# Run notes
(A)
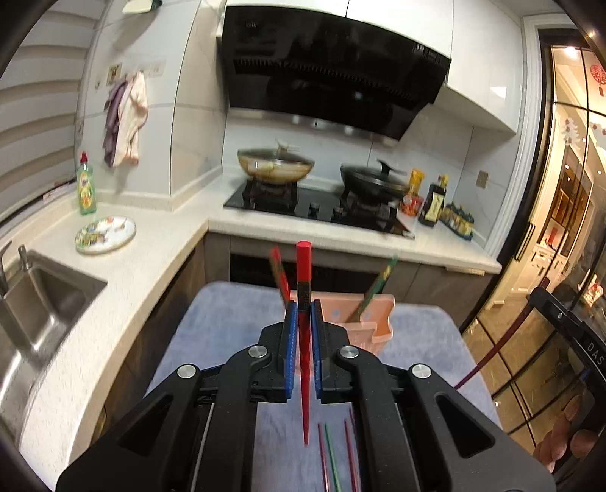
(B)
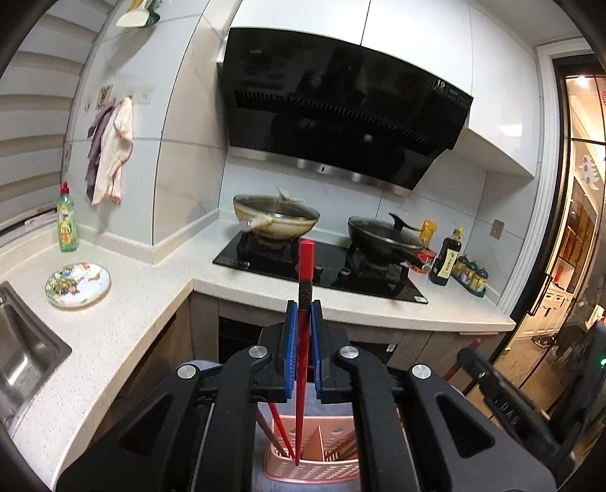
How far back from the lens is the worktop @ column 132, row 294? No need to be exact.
roughly 17 inches
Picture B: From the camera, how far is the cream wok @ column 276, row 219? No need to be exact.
roughly 28 inches
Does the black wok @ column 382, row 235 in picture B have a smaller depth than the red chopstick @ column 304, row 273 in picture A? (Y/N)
N
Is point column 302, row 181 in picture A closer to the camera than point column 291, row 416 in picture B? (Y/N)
N
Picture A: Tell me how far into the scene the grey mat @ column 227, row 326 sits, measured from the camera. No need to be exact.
roughly 17 inches
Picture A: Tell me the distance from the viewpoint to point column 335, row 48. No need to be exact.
roughly 25 inches
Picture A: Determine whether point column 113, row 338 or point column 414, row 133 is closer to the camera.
point column 113, row 338
